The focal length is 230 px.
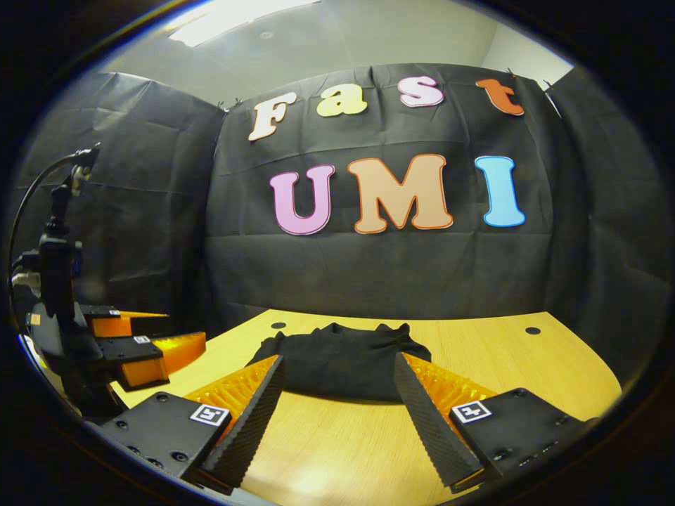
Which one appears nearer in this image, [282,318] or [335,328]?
[335,328]

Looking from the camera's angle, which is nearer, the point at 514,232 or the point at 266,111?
the point at 514,232

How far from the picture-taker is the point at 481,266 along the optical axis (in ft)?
2.282

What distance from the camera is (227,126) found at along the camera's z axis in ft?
3.622

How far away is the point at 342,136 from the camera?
0.861m

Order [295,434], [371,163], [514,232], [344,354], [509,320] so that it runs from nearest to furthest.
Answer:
[295,434] → [344,354] → [509,320] → [514,232] → [371,163]

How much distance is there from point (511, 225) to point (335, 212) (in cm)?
66.2

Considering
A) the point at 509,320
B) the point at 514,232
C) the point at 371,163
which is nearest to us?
the point at 509,320

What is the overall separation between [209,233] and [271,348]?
0.894 metres

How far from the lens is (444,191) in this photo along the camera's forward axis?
2.422 feet

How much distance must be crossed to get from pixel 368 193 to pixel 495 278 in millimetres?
577

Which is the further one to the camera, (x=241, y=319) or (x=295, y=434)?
(x=241, y=319)

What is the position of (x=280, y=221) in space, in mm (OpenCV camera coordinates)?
(-236, -154, 953)

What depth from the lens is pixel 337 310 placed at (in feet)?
2.889

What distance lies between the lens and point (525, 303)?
629mm

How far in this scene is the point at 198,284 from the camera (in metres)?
1.039

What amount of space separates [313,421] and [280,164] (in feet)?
3.417

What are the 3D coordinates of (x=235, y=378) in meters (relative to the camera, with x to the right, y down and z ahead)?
(-0.054, 0.074, 0.097)

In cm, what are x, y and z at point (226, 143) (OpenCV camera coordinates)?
(-63.2, -74.2, 109.3)

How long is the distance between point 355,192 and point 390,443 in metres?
0.849

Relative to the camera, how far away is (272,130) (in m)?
0.984

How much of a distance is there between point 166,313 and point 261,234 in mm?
663

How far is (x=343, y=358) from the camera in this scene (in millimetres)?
449
